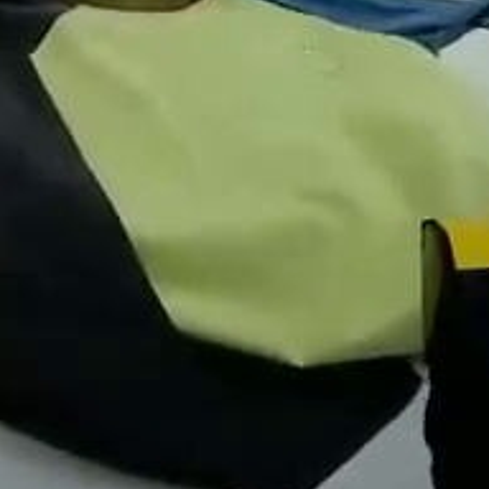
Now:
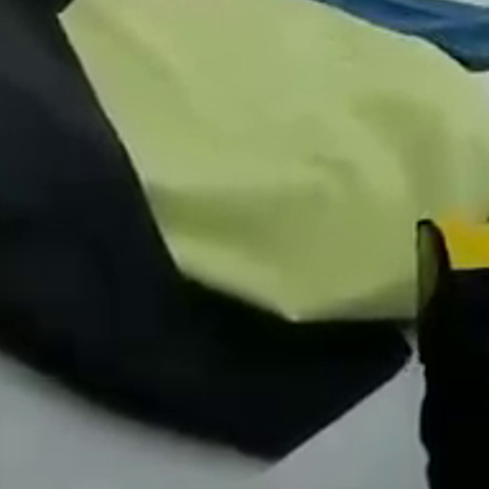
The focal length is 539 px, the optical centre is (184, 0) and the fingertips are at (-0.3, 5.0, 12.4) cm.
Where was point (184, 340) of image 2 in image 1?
[182, 394]
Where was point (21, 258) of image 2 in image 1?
[9, 321]
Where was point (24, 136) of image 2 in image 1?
[2, 192]
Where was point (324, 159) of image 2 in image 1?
[317, 192]
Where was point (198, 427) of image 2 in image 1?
[199, 481]
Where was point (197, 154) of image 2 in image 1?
[183, 197]
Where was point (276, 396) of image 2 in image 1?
[280, 441]
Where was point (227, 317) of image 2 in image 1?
[227, 368]
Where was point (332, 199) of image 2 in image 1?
[329, 235]
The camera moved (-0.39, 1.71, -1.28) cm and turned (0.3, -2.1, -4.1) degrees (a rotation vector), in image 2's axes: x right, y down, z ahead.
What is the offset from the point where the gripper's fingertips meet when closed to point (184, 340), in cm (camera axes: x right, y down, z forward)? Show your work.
Same point in image 1: (182, 394)
Lens distortion: too large to triangulate
Estimated depth ≈ 15.2 cm
Right of the camera ≈ 0.0 cm
Down from the camera ≈ 11.2 cm
From the fingertips = (right, down, depth) - fingertips = (0.0, 11.2, 15.2) - (-0.3, 5.0, 12.4) = (0.3, 6.2, 2.8) cm
Between the fingers? no
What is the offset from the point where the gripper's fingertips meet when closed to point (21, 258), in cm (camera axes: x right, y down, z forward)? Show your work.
Same point in image 1: (9, 321)
Lens distortion: too large to triangulate
Estimated depth ≈ 15.5 cm
Right of the camera ≈ -5.3 cm
Down from the camera ≈ 8.4 cm
From the fingertips = (right, down, depth) - fingertips = (-5.3, 8.4, 15.5) - (-0.3, 5.0, 12.4) = (-5.0, 3.4, 3.1) cm
Between the fingers? no
